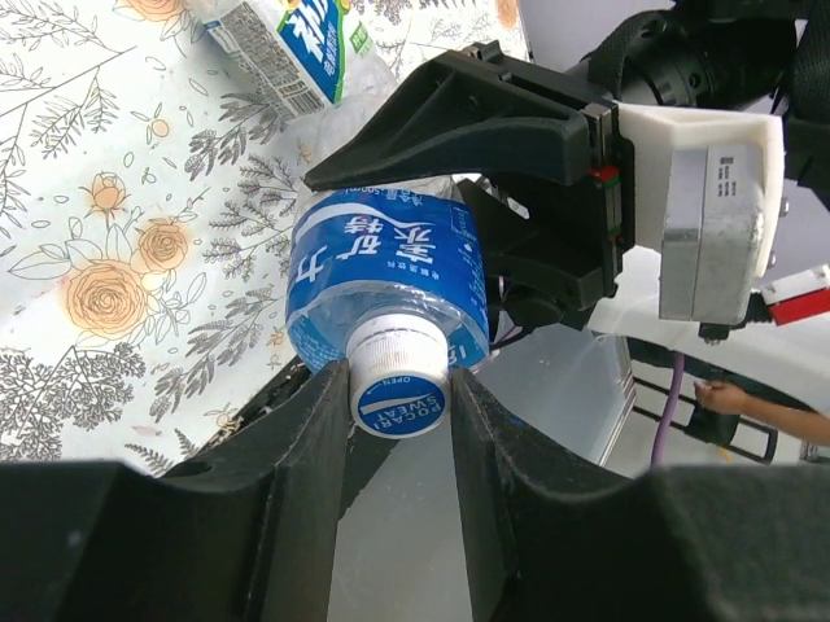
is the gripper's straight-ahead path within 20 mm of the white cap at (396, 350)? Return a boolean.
True
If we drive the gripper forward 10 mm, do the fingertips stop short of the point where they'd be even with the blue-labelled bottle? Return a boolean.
True
